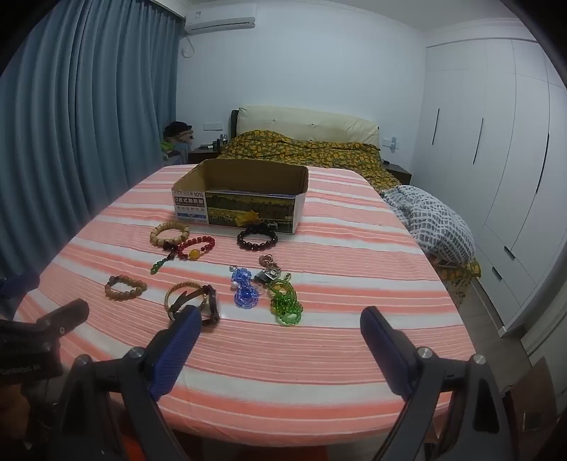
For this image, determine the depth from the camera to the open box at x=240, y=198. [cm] 41.7 centimetres
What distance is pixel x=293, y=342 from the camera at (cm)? 25.6 centimetres
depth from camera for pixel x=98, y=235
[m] 0.405 metres
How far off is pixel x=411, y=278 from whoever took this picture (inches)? 13.9 inches
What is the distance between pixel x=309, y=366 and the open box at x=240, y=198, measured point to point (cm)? 32.1 centimetres
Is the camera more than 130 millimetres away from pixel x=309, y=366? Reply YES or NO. YES
